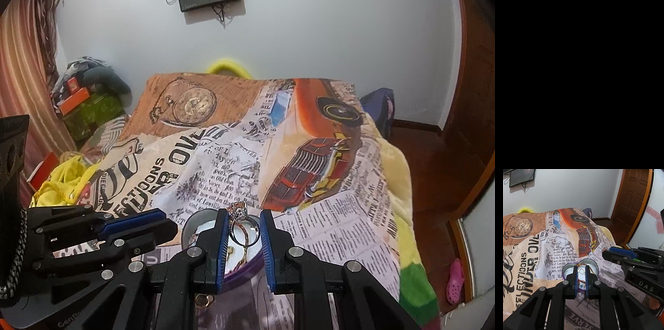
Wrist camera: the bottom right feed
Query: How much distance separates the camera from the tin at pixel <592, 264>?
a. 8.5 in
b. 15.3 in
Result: a
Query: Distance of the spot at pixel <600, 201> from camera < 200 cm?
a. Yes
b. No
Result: a
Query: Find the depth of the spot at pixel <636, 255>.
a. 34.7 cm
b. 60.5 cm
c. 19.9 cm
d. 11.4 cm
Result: d
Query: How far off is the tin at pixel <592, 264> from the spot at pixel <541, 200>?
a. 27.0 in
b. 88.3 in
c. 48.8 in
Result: c
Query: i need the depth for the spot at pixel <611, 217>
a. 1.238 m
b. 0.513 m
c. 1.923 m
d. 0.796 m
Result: c
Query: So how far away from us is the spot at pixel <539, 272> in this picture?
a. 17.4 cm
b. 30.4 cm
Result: a
